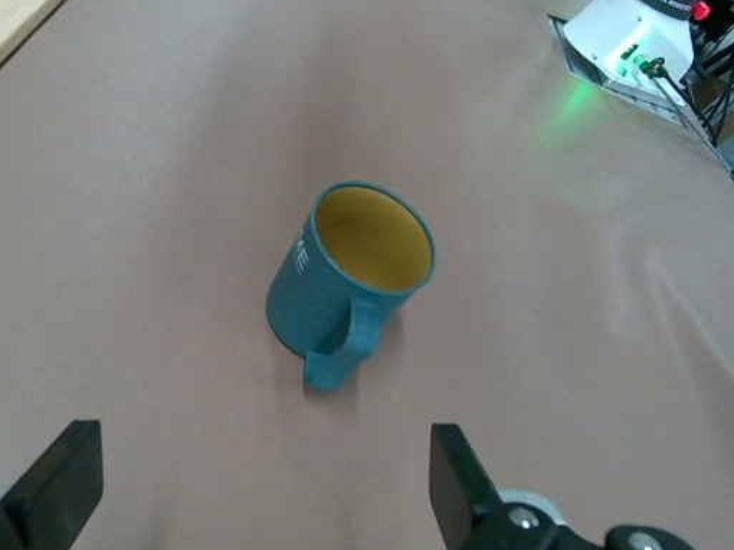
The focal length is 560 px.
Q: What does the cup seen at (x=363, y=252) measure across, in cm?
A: 6.9
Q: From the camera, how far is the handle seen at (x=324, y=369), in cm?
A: 33.0
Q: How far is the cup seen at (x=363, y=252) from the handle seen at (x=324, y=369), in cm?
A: 8.2
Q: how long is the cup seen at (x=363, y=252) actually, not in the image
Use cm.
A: 12.0
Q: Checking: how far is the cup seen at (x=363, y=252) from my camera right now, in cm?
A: 36.9
